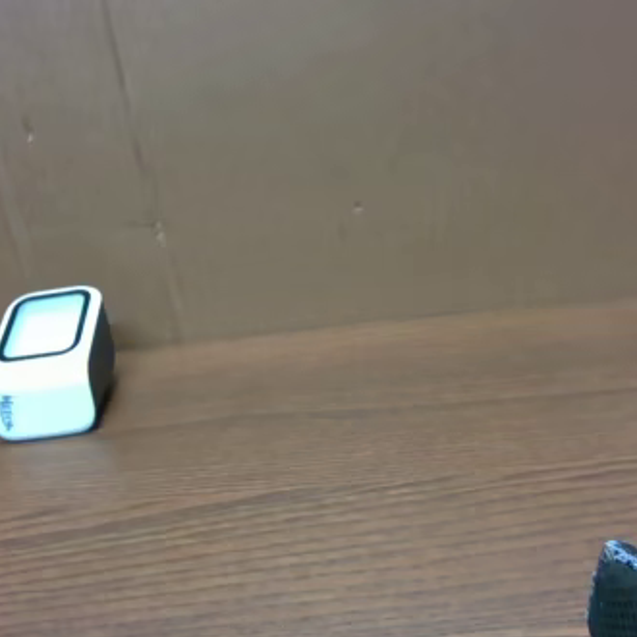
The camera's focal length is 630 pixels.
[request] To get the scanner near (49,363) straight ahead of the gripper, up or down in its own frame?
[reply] In the tool frame, pointing straight at the scanner near (49,363) requires the gripper to move down.
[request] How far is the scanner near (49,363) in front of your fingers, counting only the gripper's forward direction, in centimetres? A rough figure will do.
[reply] The gripper's remaining advance to be level with the scanner near (49,363) is 38 centimetres.
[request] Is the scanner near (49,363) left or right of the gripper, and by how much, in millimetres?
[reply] Taken left-right from the claw, the scanner near (49,363) is located 191 millimetres to the left.
